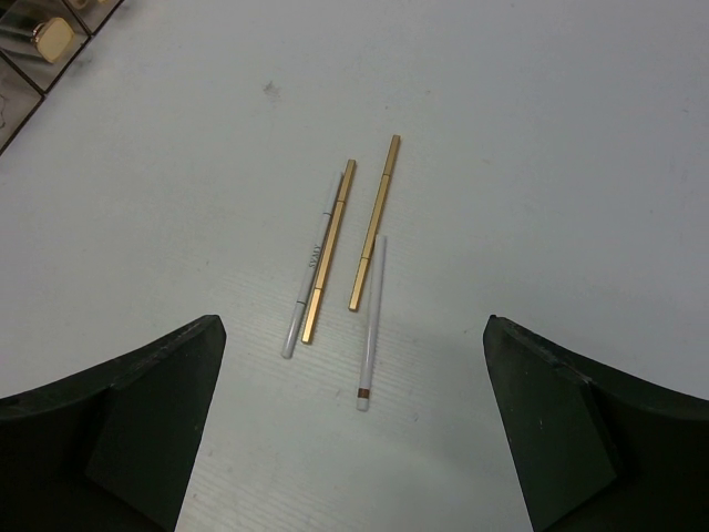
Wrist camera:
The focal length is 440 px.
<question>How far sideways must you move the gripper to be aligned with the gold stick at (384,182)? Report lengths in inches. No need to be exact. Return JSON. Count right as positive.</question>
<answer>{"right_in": 1}</answer>
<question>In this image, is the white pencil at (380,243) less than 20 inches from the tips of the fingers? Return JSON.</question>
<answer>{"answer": true}</answer>
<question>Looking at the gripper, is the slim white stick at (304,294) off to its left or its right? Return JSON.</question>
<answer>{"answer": "left"}</answer>
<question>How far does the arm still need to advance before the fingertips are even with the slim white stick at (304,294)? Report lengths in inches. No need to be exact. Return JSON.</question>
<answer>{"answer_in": 4}</answer>
